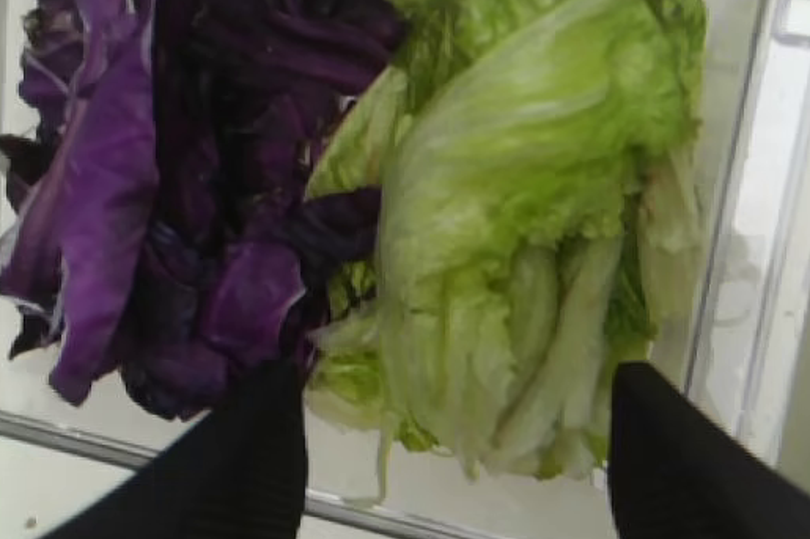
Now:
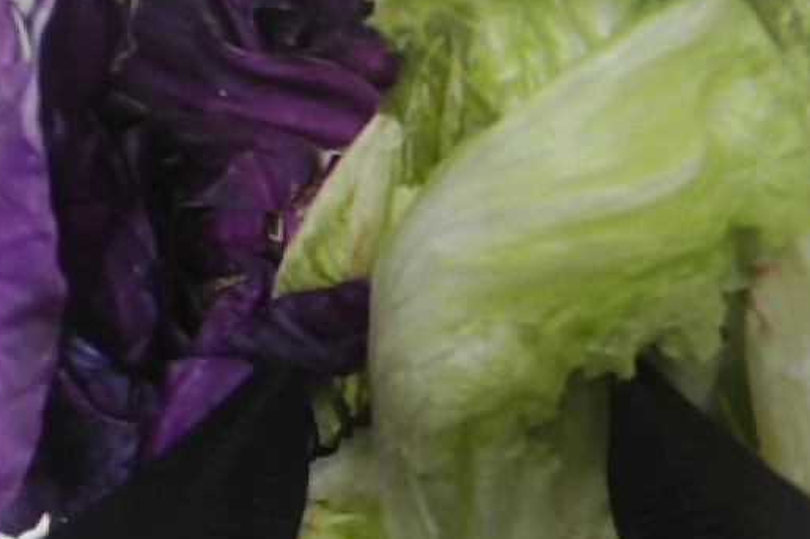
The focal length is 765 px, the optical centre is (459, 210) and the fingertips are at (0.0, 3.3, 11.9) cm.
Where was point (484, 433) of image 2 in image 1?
[458, 284]
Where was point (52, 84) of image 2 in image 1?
[160, 27]
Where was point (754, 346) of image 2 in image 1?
[642, 232]
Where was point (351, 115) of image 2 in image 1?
[365, 70]
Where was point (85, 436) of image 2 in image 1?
[157, 301]
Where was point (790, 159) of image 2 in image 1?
[666, 97]
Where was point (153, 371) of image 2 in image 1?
[214, 250]
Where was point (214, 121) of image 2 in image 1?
[263, 69]
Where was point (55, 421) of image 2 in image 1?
[139, 284]
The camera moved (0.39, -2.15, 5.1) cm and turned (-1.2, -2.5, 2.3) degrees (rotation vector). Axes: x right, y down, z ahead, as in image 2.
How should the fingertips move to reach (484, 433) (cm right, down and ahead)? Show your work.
In image 1: (458, 284)
Lens distortion: small
Without the rotation = (458, 284) rotated by (1.2, 2.5, -2.3) degrees = (494, 267)
Parallax in y = 267 − 433 = -166 px
Pixels from centre = 267 − 210 = 57 px
Depth = (focal length × move down − pixels from centre × move ahead) / parallax = (765 × (-2.15) − 57 × 5.1) / (-166) = (-1644.75 − 290.7) / (-166) = -1935.45 / (-166) = 11.7 cm
Right of the camera = (x − centre x) × depth / focal length = (484 − 459) × 11.7 / 765 = 0.4 cm
Down from the camera = (y − centre y) × depth / focal length = (433 − 210) × 11.7 / 765 = 3.4 cm
From the fingertips = (right, down, depth) − fingertips = (0.4, 3.4, 11.7) − (0.0, 3.3, 11.9) = (0.4, 0.1, -0.2) cm
Would the fingertips close on that exact spot? yes
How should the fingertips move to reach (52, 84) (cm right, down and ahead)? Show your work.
In image 1: (160, 27)
Lens distortion: small
Without the rotation = (160, 27) rotated by (1.2, 2.5, -2.3) degrees = (189, 24)
Parallax in x = 189 − 52 = 137 px
Pixels from centre = 189 − 459 = -270 px
Depth = (focal length × move right − pixels from centre × move ahead) / parallax = (765 × 0.39 − (-270) × 5.1) / 137 = (298.35 − (-1377)) / 137 = 1675.35 / 137 = 12.2 cm
Right of the camera = (x − centre x) × depth / focal length = (52 − 459) × 12.2 / 765 = -6.5 cm
Down from the camera = (y − centre y) × depth / focal length = (84 − 210) × 12.2 / 765 = -2.0 cm
From the fingertips = (right, down, depth) − fingertips = (-6.5, -2.0, 12.2) − (0.0, 3.3, 11.9) = (-6.5, -5.3, 0.3) cm
Would the fingertips close on that exact spot? no
